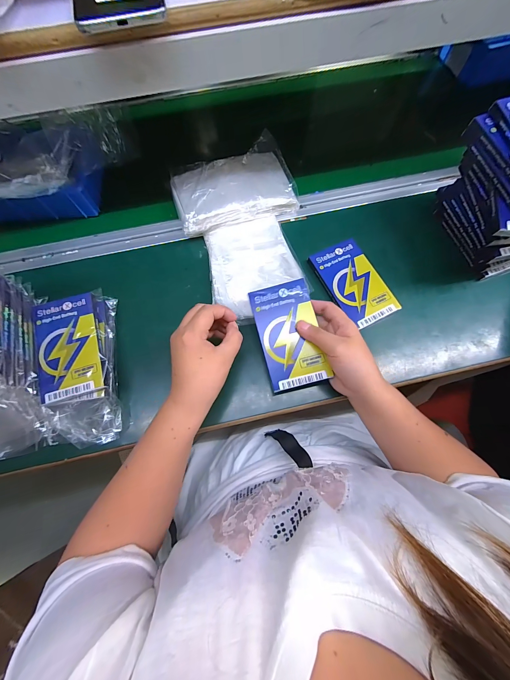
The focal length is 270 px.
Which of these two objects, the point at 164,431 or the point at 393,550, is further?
the point at 164,431

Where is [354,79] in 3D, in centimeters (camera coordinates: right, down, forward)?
(23.2, -60.9, 61.9)

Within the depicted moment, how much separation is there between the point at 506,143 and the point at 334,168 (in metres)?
0.620

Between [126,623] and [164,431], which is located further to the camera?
[164,431]

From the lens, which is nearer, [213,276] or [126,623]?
[126,623]

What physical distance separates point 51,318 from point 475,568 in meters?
0.473

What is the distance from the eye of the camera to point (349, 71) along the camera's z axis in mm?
604

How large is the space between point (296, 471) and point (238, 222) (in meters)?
0.362

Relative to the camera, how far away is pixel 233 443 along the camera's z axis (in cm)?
42.3

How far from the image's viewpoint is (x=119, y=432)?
13.55 inches

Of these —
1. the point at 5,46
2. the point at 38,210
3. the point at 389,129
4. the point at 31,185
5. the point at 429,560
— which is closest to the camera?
the point at 429,560

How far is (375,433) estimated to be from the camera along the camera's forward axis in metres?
0.324

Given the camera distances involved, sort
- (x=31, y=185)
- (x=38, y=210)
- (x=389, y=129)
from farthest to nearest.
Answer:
(x=389, y=129) > (x=38, y=210) > (x=31, y=185)

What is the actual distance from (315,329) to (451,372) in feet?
0.684

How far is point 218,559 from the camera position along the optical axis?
20.0 cm

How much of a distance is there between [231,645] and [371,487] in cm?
15.3

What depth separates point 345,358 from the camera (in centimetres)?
29.7

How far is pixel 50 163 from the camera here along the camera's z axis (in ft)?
1.160

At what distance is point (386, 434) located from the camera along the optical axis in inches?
12.19

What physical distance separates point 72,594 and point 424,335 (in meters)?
0.470

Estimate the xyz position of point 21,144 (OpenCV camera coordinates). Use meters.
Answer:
(-0.316, -0.265, 0.360)

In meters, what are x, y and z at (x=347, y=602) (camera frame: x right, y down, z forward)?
(0.058, 0.165, 0.166)

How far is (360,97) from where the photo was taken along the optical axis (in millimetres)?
659
